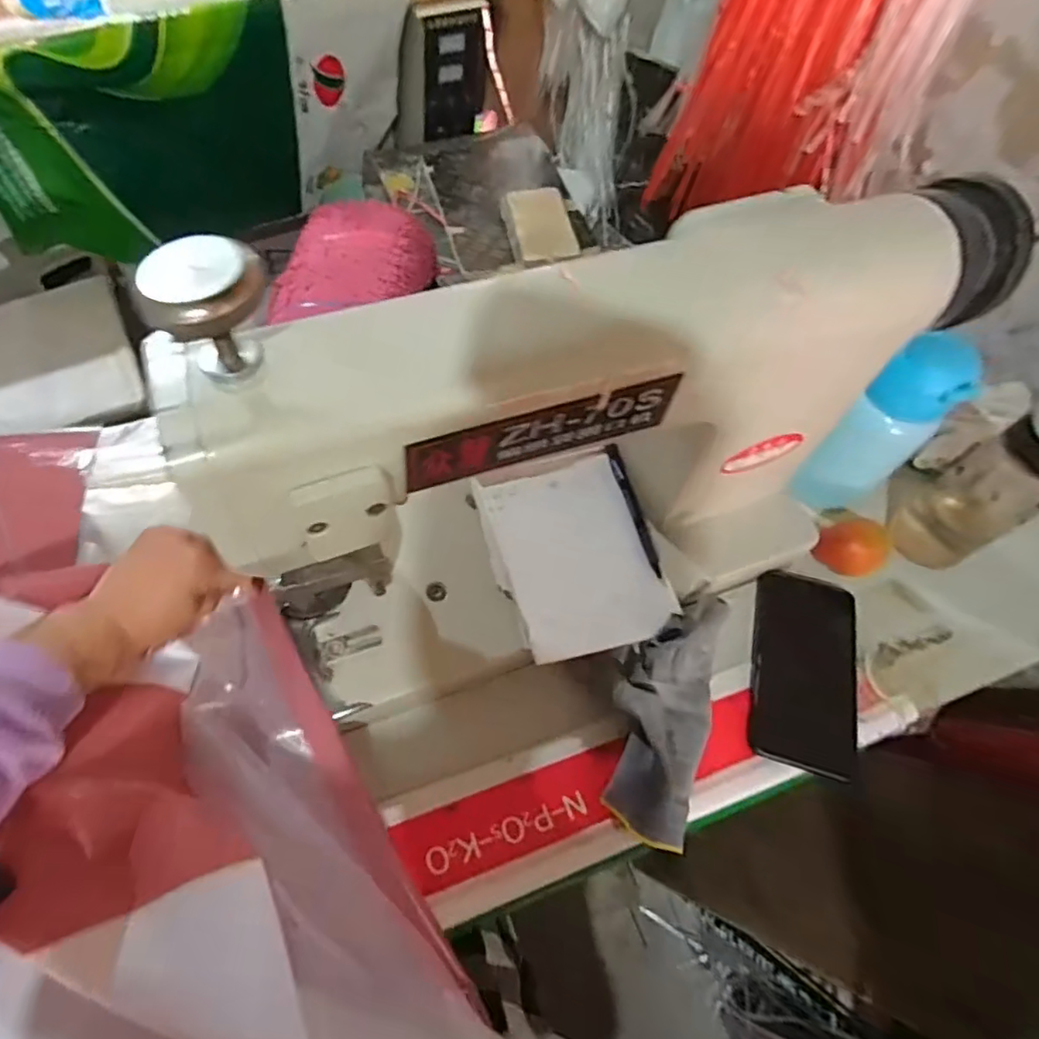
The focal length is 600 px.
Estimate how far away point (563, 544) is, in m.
0.50
